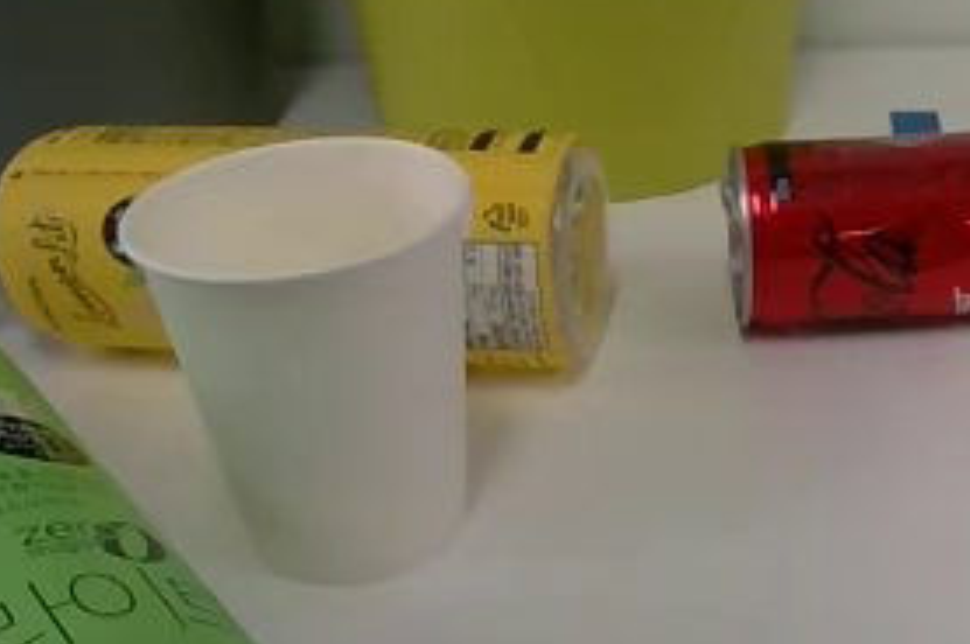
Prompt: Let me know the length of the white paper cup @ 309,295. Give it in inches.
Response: 4 inches.

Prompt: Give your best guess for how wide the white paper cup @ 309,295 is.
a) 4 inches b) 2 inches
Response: b)

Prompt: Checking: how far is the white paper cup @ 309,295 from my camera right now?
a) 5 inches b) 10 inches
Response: b)

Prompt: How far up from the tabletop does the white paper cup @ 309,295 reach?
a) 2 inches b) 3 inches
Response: b)

